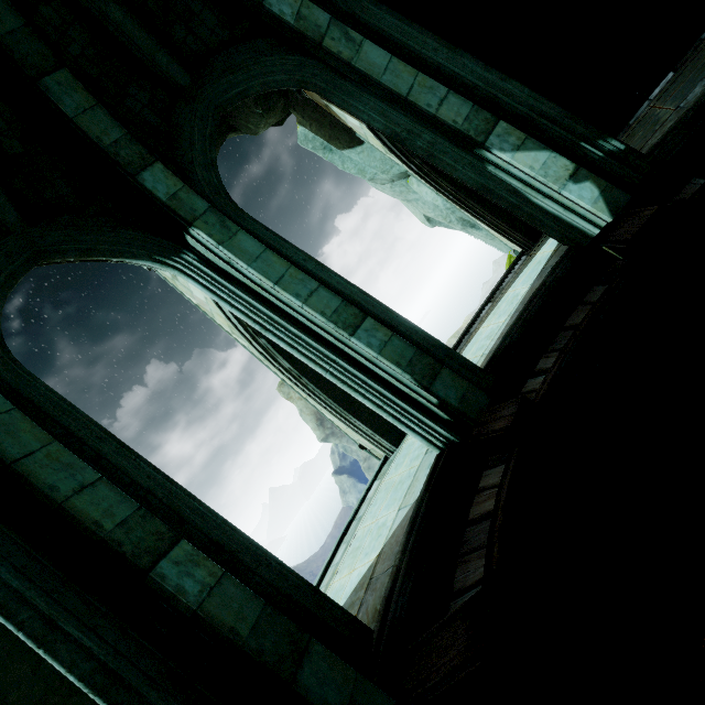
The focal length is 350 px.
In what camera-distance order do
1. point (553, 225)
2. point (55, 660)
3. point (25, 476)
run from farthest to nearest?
point (553, 225) → point (25, 476) → point (55, 660)

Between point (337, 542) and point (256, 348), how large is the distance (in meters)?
4.24

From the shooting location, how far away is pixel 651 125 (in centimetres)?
539

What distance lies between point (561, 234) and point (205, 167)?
17.3 feet

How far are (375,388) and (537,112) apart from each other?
4195mm

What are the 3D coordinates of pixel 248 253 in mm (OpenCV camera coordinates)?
(-1406, -1332, 4762)

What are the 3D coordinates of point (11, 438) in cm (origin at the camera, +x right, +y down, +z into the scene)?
(-251, 64, 260)

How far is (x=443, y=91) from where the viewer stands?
4.68m

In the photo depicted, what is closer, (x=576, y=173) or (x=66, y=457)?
(x=66, y=457)

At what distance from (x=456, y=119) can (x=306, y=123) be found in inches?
200

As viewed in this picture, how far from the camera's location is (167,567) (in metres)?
2.45

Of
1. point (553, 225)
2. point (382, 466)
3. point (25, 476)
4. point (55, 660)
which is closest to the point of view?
point (55, 660)

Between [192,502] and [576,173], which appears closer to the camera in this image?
[192,502]

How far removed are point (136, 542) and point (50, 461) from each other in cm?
91

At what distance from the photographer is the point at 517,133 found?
15.0 ft

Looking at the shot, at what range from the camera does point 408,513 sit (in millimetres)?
4527

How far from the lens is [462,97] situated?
4.64 metres

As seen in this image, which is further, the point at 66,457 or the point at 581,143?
the point at 581,143

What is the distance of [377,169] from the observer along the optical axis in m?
8.46

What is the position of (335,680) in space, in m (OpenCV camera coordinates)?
(-0.12, 2.24, 2.41)

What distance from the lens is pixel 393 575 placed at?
3.57 m

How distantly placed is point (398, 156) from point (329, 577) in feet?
26.7

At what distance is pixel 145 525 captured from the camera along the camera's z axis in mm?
2592
